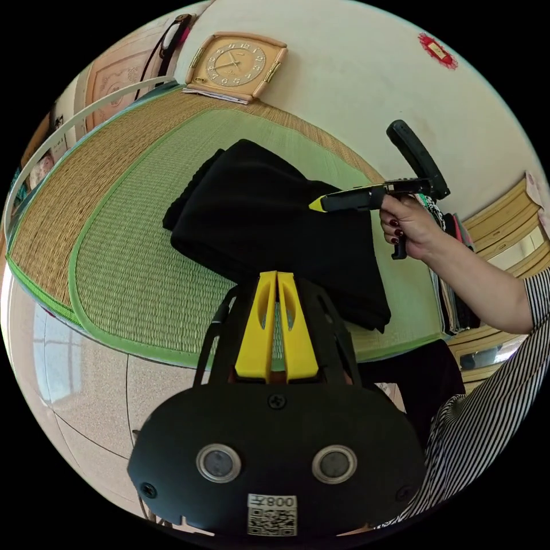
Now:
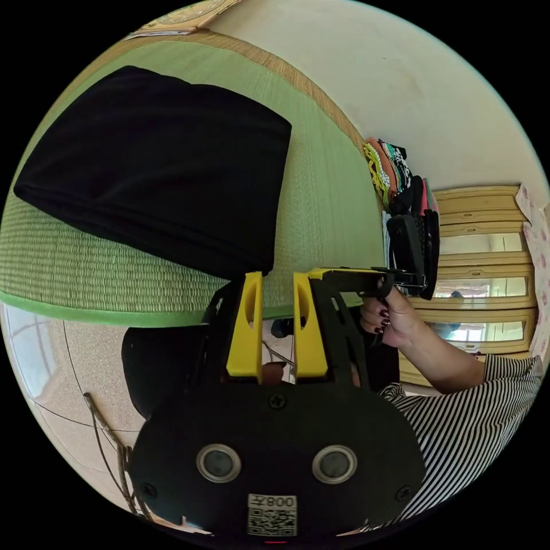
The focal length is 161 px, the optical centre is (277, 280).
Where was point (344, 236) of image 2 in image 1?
[406, 292]
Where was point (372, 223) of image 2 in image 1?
[421, 272]
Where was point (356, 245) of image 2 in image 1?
[413, 297]
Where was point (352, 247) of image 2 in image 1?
[411, 299]
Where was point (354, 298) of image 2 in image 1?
[418, 340]
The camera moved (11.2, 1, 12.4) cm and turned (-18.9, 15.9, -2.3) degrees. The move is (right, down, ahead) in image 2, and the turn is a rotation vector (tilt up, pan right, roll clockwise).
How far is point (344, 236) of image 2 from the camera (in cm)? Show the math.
Match in image 1: (406, 292)
Lens distortion: too large to triangulate
Depth by eye: about 38.2 cm
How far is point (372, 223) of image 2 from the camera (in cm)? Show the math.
Match in image 1: (421, 272)
Lens distortion: too large to triangulate
Depth by eye: about 57.3 cm
